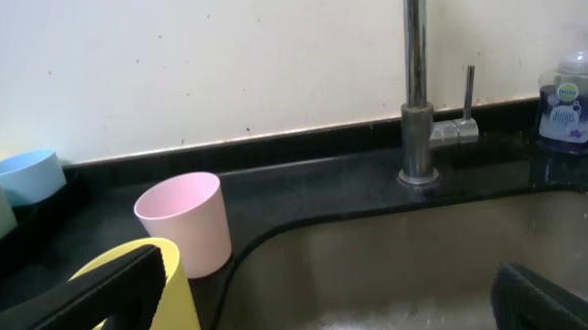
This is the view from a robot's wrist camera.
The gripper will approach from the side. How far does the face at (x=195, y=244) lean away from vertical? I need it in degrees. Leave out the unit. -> 5
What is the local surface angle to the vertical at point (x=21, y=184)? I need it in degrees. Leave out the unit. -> 5
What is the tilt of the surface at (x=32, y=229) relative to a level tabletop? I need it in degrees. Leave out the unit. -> 83
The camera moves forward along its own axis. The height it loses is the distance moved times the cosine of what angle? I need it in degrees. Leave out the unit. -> 62
